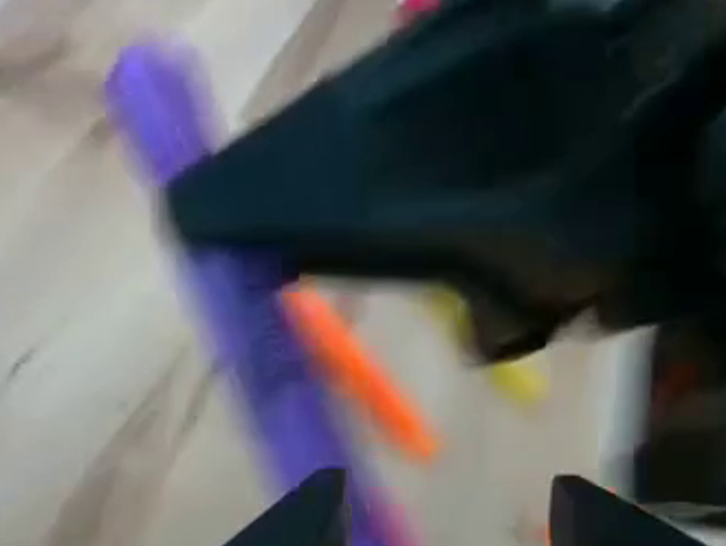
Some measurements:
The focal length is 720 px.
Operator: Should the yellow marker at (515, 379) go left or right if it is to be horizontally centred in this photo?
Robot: Left.
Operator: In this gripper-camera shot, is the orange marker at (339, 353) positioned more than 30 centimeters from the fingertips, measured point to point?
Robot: No.
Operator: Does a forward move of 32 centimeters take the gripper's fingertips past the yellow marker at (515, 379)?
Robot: Yes.
